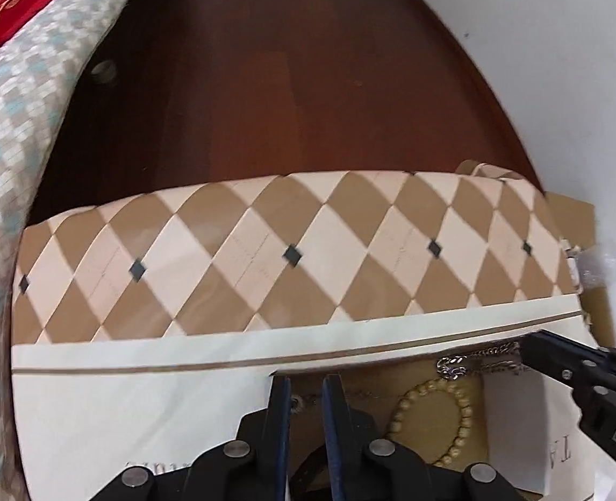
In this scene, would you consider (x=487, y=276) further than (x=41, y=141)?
No

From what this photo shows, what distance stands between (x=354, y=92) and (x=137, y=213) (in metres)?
0.922

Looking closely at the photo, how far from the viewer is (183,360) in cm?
21.0

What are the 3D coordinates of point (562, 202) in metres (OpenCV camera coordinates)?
(0.594, -0.138, 0.602)

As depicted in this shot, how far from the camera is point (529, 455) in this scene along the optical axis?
16.2 cm

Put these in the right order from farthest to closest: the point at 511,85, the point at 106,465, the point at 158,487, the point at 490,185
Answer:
the point at 511,85 > the point at 490,185 > the point at 106,465 > the point at 158,487

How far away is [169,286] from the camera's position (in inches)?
9.00

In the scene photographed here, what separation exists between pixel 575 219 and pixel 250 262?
2.596ft

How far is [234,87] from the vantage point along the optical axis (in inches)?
36.29

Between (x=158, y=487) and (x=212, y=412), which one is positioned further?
(x=212, y=412)

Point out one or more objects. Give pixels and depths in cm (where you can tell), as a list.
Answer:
- checked quilt (3, 191)
- dark strap (310, 477): 17.5 cm
- cream jewelry box (520, 430): 17.7 cm
- pearl bracelet (434, 417)

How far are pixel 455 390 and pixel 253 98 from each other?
0.930 meters

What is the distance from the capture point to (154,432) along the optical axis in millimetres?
187

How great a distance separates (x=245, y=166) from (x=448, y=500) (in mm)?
822

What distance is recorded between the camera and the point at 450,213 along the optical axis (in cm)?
28.6

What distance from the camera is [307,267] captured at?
0.248 meters

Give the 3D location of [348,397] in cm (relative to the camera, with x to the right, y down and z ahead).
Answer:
(2.9, 10.2, 21.3)

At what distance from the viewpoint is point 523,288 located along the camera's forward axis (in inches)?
10.64
